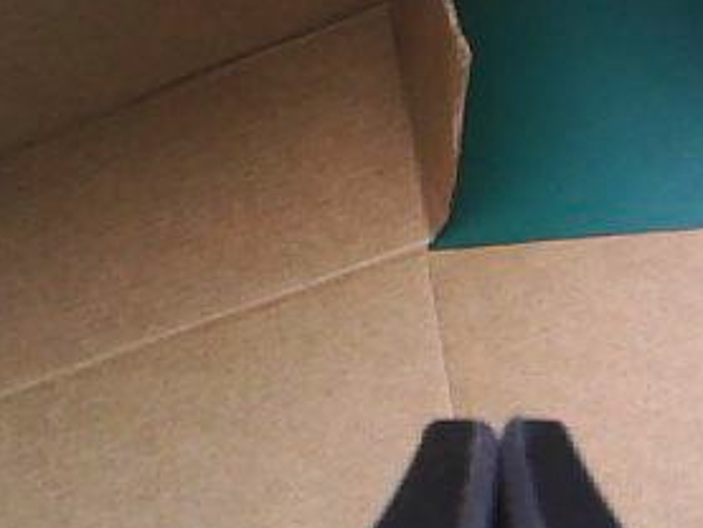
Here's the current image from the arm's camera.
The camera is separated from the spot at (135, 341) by 40.9 cm.
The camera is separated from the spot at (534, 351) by 34.9 cm.
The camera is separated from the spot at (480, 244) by 37.2 cm.
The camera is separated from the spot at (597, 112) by 37.3 cm.
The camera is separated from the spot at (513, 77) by 39.1 cm.
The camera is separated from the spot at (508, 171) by 37.8 cm.
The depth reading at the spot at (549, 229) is 36.5 cm.
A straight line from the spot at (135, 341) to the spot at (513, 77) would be 14.6 cm long.
